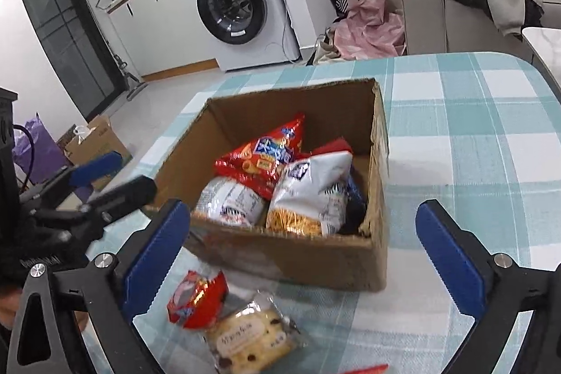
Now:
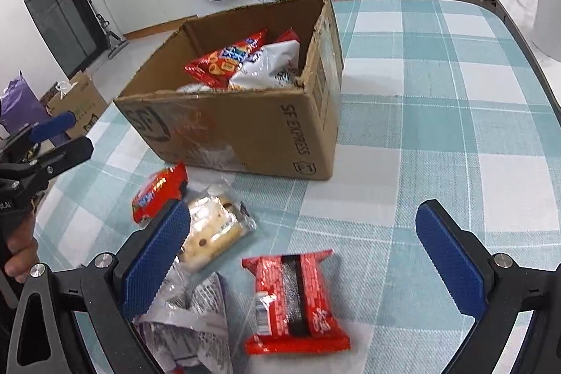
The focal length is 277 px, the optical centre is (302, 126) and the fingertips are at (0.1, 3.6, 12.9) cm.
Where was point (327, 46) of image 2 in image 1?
[381, 152]
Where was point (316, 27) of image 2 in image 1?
[373, 139]
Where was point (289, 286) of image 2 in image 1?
out of view
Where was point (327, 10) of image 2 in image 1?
[378, 106]
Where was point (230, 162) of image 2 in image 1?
[274, 274]
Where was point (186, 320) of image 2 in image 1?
out of view
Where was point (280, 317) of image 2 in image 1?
out of view
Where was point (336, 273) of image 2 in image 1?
out of view
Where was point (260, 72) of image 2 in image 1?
[308, 191]
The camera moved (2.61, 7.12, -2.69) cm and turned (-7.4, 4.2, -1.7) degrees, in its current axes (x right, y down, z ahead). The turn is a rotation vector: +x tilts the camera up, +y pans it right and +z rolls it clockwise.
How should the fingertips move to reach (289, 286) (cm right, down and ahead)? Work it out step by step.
Match in image 1: out of view, so can't triangulate
Depth ≈ 16.7 cm
Right of the camera ≈ -0.9 cm
Down from the camera ≈ 11.0 cm
Offset = (right, down, depth) − fingertips = (-0.9, 11.0, 16.7) − (0.1, 3.6, 12.9) = (-1.0, 7.4, 3.8) cm
Between the fingers? no
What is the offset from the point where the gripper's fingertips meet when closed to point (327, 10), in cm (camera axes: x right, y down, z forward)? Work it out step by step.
Match in image 1: (378, 106)
Lens distortion: too large to triangulate
Depth ≈ 26.5 cm
Right of the camera ≈ 2.5 cm
Down from the camera ≈ -11.8 cm
Offset = (right, down, depth) − fingertips = (2.5, -11.8, 26.5) − (0.1, 3.6, 12.9) = (2.4, -15.4, 13.6) cm
Between the fingers? no
